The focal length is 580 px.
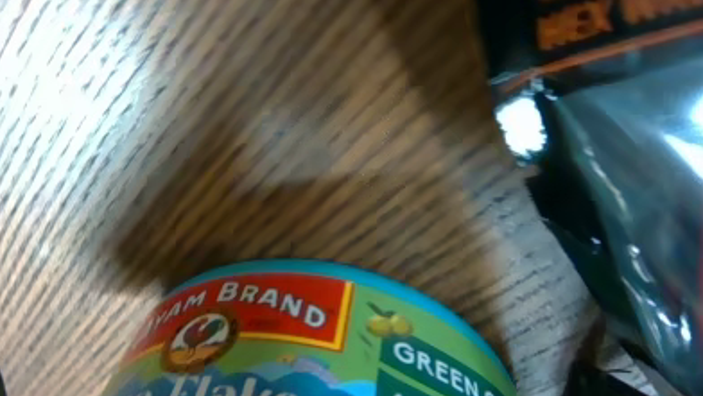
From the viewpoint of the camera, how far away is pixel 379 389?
76mm

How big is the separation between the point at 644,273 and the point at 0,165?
9.7 cm

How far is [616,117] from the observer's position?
6.5 centimetres

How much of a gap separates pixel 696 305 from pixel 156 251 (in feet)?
0.26

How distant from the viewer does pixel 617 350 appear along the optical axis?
0.10 meters

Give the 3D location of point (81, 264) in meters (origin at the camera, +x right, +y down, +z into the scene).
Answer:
(-0.050, 0.012, 0.103)

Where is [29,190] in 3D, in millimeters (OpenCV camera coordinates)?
(-55, -1, 94)

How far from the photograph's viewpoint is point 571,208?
0.07 meters

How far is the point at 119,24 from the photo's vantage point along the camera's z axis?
7.5 centimetres

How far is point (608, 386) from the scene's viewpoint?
8.9 centimetres

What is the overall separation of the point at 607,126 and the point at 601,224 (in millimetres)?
13

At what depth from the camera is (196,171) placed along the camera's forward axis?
8.7 centimetres

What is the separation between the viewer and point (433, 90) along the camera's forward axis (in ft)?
0.25

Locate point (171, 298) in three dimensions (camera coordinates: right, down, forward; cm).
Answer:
(-3.1, 1.7, 9.6)

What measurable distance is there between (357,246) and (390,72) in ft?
0.10

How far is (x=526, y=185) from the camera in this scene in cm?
7.6

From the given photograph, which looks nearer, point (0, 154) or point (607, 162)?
point (607, 162)

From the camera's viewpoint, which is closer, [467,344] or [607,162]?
[607,162]

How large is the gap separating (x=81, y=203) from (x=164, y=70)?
32 millimetres
